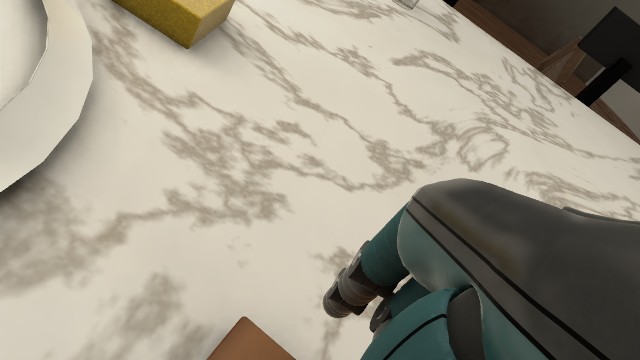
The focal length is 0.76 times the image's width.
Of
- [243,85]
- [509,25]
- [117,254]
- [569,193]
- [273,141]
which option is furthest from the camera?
[509,25]

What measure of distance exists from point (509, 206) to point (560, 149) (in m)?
0.697

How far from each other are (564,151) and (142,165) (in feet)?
2.106

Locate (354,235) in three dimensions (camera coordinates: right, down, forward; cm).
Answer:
(2.4, 3.8, 33.5)

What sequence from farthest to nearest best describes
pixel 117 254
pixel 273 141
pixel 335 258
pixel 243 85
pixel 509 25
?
pixel 509 25 → pixel 243 85 → pixel 273 141 → pixel 335 258 → pixel 117 254

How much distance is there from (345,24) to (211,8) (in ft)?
0.834

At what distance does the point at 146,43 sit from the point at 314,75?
162 millimetres

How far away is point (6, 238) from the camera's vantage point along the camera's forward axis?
21.0cm

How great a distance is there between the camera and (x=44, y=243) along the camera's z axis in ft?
0.713

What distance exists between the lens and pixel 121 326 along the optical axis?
0.691ft

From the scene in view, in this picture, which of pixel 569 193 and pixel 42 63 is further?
pixel 569 193

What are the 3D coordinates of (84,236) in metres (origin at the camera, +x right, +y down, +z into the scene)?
(-0.110, 0.026, 0.230)

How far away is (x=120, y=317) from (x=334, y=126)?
25.3cm

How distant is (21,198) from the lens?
226 mm

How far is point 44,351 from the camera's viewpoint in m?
0.189

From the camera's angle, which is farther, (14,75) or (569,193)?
(569,193)

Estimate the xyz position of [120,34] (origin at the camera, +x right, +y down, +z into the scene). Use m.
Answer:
(-0.142, -0.104, 0.349)

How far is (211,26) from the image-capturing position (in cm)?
40.5

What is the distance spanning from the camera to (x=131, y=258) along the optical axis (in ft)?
0.770

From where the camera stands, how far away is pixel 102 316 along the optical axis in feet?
0.686

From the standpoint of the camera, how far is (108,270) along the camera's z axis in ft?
0.737

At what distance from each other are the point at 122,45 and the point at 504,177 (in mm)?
404

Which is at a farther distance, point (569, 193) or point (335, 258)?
point (569, 193)
